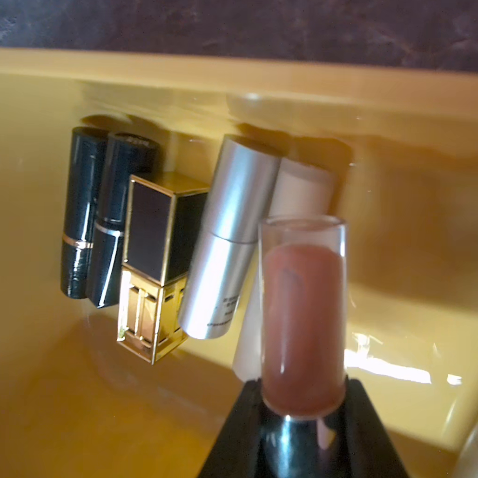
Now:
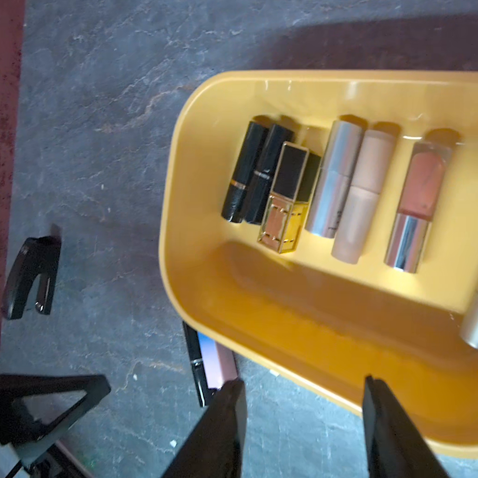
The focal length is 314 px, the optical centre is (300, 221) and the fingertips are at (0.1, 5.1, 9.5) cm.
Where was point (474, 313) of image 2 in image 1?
out of view
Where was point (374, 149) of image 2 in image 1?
[297, 196]
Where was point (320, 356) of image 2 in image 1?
out of view
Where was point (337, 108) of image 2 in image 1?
[228, 110]
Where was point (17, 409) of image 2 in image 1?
out of view
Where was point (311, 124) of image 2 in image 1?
[187, 132]
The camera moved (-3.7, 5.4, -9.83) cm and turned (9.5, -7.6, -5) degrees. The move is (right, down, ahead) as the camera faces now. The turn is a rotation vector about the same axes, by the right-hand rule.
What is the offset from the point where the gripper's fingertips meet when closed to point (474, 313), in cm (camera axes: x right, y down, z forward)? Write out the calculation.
Same point in image 1: out of view, so can't triangulate
Estimated depth: about 18.2 cm
Right of the camera: about 10.1 cm
Down from the camera: about 5.0 cm
Offset = (right, down, depth) - fingertips = (10.1, 5.0, 18.2) - (0.1, 5.1, 9.5) = (10.0, -0.1, 8.7) cm
Is that point where the fingertips would close? no
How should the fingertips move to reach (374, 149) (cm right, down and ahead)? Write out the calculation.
Same point in image 1: (297, 196)
Lens distortion: small
Without the rotation = (297, 196) rotated by (-9.5, 7.6, 5) degrees = (339, 250)
Disparity in y = 250 - 149 = 101 px
Pixels from centre = 250 - 221 = 29 px
Depth = (focal length * move down - pixels from centre * move ahead) / disparity = (314 * 5.4 - 29 * (-9.83)) / 101 = (1695.6 - (-285.07)) / 101 = 1980.67 / 101 = 19.6 cm
Right of the camera: about 4.7 cm
Down from the camera: about -4.2 cm
Offset = (right, down, depth) - fingertips = (4.7, -4.2, 19.6) - (0.1, 5.1, 9.5) = (4.6, -9.3, 10.1) cm
Is that point where the fingertips would close? no
